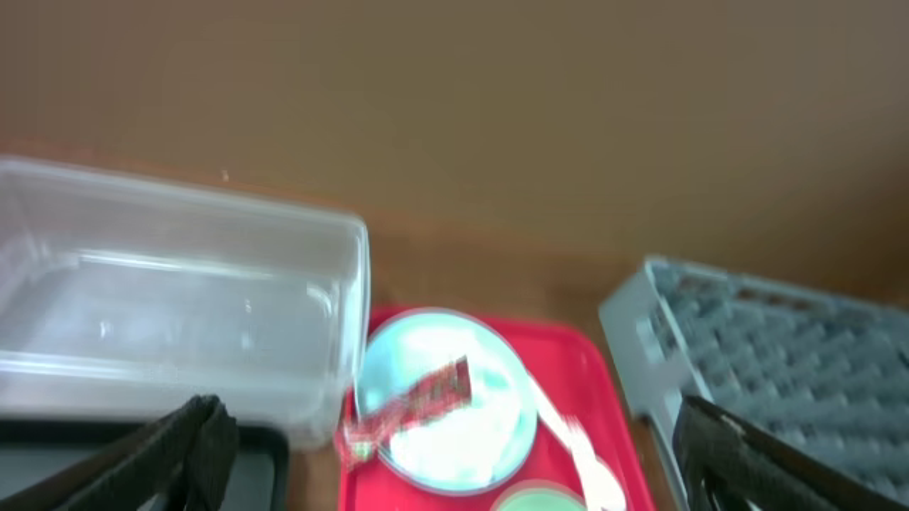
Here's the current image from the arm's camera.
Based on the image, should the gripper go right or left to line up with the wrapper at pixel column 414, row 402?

left

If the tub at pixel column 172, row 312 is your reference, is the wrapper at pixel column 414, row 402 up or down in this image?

down

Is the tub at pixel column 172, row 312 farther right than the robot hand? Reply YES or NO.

NO

